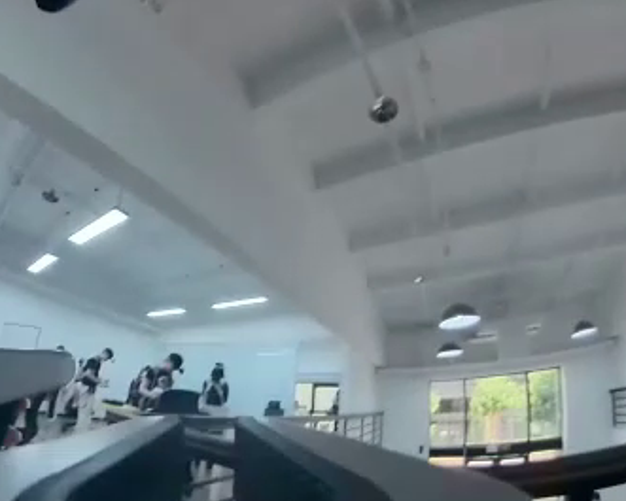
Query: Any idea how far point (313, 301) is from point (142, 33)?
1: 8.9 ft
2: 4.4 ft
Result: 1
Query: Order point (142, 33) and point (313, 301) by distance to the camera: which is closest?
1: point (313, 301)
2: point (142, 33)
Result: 2
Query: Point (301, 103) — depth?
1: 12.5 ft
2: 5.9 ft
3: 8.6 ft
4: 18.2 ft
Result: 3
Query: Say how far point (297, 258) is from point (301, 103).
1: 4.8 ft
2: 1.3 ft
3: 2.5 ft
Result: 1
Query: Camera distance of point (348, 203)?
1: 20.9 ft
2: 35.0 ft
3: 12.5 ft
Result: 3
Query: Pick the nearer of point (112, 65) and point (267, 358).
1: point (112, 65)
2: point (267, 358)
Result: 1
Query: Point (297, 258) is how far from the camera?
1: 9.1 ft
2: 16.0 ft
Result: 1
